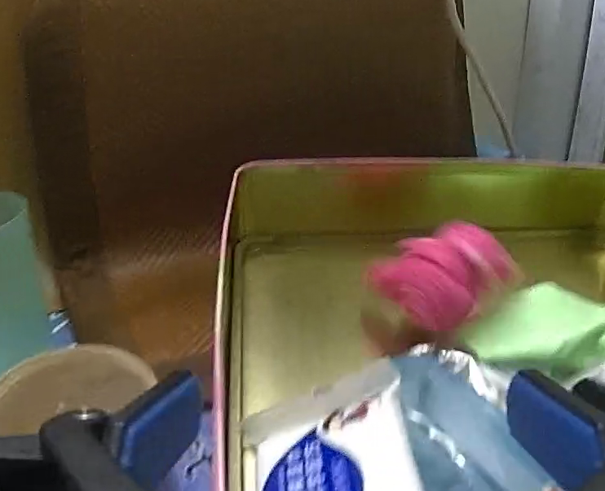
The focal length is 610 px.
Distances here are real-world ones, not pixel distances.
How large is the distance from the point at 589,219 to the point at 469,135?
0.484 feet

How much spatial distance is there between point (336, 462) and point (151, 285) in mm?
218

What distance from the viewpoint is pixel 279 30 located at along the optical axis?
414mm

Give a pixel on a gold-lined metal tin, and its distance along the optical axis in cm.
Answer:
[430, 189], 42.7 cm

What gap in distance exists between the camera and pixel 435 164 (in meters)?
0.415

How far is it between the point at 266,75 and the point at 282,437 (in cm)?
26.5

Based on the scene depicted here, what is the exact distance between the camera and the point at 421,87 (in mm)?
489

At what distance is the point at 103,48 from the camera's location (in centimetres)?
36.6

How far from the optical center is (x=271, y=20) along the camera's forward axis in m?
0.408

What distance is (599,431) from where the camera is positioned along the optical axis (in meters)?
0.099

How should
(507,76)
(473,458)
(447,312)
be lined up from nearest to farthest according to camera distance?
(473,458) < (447,312) < (507,76)

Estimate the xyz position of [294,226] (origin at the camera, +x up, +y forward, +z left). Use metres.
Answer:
(0.013, 0.431, 0.006)

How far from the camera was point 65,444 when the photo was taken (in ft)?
0.285

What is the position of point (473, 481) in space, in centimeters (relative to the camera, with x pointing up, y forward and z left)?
(-9.5, 22.3, -6.7)

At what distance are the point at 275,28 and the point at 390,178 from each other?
0.135 meters

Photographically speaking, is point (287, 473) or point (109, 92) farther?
point (109, 92)

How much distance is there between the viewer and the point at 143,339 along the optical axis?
0.350 metres

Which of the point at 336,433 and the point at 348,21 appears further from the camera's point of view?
the point at 348,21
